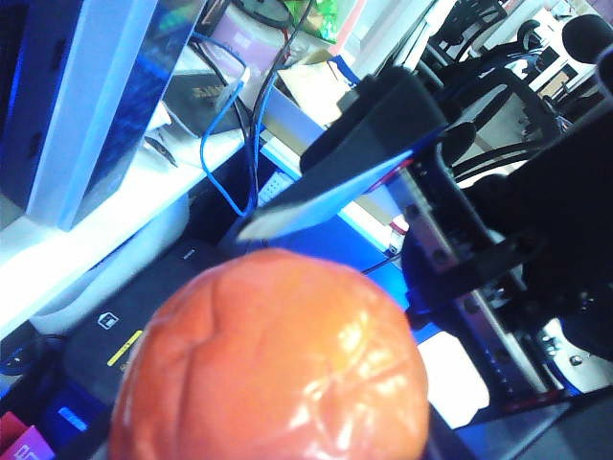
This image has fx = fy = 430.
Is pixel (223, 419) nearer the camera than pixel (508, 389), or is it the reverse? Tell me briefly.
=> That's pixel (223, 419).
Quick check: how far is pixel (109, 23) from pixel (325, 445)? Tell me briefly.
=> They're about 271 millimeters apart.
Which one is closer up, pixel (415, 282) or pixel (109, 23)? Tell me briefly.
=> Pixel (415, 282) is closer.
